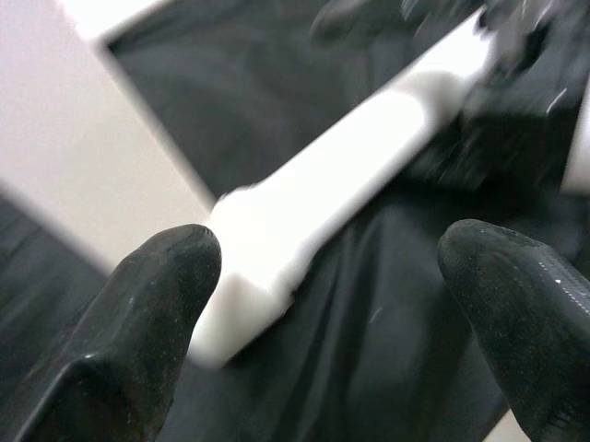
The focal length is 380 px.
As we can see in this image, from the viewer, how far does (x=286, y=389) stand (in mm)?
158

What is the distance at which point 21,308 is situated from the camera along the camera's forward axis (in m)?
0.234

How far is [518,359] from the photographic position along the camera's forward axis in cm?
7.0

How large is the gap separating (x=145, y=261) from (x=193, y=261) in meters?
0.013

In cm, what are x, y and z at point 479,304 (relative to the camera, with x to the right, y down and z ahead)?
(4.0, 1.9, 8.3)

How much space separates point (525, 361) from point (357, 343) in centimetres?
10.3

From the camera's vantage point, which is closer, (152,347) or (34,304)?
(152,347)

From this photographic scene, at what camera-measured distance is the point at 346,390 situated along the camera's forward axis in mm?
154

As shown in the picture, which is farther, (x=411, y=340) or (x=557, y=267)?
(x=411, y=340)

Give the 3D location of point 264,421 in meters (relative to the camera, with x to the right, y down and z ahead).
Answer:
(-0.014, 0.082, 0.152)

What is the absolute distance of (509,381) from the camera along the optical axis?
0.241ft

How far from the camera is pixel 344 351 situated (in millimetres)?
164

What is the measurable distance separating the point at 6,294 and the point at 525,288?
0.984 ft

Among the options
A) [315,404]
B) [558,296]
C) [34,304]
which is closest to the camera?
[558,296]

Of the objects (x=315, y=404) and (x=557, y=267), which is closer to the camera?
(x=557, y=267)

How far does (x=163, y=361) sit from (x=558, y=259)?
0.246 ft

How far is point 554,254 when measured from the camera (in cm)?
6.9

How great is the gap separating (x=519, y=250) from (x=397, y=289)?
0.110m

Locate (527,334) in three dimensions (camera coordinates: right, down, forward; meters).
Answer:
(0.041, 0.021, 0.067)

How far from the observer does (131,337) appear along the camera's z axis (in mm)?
59

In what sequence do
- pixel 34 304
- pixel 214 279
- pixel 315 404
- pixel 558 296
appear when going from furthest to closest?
pixel 34 304 > pixel 315 404 > pixel 214 279 > pixel 558 296

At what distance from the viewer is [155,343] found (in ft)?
0.214
